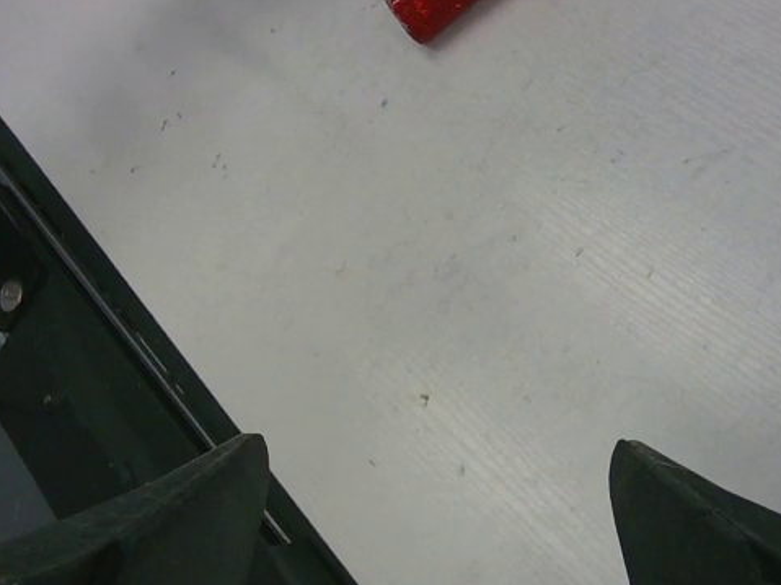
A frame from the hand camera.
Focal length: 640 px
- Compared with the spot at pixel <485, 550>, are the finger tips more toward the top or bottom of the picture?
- top
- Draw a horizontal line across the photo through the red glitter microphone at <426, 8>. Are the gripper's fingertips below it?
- yes
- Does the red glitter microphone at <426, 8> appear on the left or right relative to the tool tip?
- left
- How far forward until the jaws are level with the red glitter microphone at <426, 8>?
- 0.311 m
